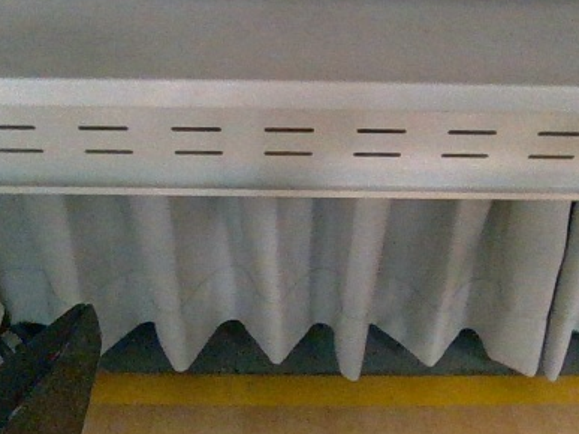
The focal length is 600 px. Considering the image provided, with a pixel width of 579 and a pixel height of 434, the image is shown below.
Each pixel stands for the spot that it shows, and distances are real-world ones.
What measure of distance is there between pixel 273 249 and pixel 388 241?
165 mm

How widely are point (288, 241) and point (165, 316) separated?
0.193 meters

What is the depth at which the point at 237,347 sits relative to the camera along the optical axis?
83.3 cm

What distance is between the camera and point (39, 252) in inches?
29.00

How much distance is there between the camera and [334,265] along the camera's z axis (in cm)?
76.5

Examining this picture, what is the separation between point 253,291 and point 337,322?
0.399 ft

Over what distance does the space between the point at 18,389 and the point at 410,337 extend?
80.9 centimetres

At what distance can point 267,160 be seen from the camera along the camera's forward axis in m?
0.558

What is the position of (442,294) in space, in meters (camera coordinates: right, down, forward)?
(0.195, 0.098, 0.776)

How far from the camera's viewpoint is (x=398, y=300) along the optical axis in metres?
0.841

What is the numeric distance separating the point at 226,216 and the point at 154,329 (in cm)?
20.1

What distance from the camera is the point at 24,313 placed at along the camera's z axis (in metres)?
0.780

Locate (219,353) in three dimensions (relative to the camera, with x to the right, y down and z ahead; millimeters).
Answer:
(-98, 188, 835)

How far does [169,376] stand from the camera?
81.4cm

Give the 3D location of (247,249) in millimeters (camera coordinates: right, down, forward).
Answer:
(-51, 39, 732)

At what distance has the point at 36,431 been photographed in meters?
0.079

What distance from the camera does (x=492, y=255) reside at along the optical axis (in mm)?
768

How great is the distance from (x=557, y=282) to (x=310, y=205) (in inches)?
12.63
